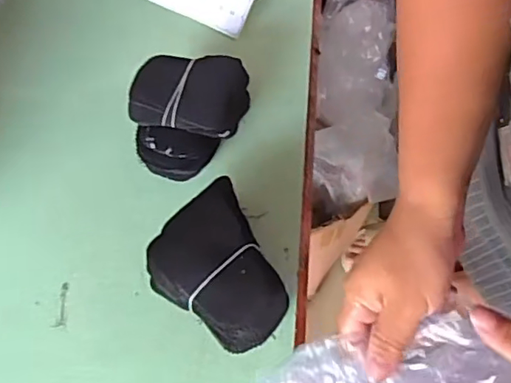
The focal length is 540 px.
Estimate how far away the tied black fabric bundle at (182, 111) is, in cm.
70.3
